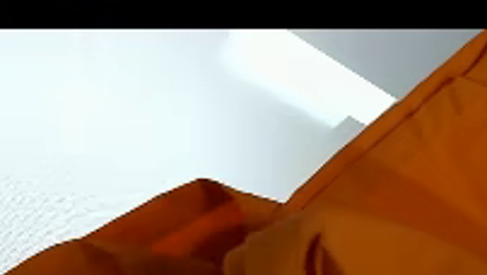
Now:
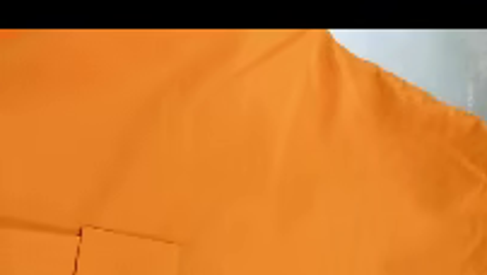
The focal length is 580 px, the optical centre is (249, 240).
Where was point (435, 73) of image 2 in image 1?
out of view
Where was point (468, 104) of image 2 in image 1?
out of view
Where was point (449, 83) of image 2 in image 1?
out of view
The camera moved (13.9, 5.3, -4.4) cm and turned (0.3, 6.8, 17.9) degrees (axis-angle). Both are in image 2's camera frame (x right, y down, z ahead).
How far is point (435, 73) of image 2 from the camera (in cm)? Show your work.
Same point in image 1: out of view, so can't triangulate
Depth ~ 43.8 cm
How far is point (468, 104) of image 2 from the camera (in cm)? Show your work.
Same point in image 1: out of view, so can't triangulate
Depth ~ 45.0 cm
